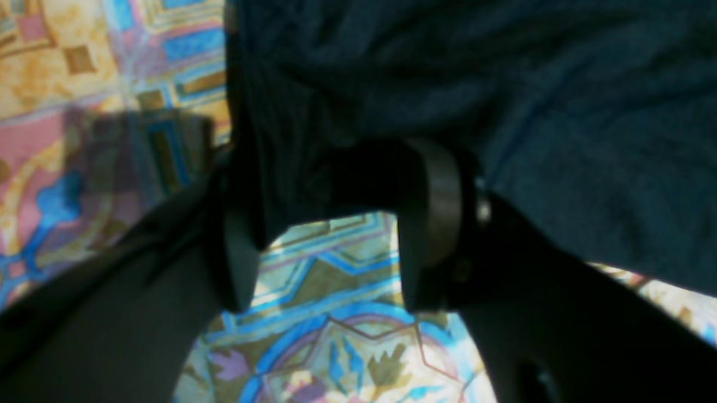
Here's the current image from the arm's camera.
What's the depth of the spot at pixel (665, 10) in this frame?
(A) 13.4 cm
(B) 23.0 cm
A
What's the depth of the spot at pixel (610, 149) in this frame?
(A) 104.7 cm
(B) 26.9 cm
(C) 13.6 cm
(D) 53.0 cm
C
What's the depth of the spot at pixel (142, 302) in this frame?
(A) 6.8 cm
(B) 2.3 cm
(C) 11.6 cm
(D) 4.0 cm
A
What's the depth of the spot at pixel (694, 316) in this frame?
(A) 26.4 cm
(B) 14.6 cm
B
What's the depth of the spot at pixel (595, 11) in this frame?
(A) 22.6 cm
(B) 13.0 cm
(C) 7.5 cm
B
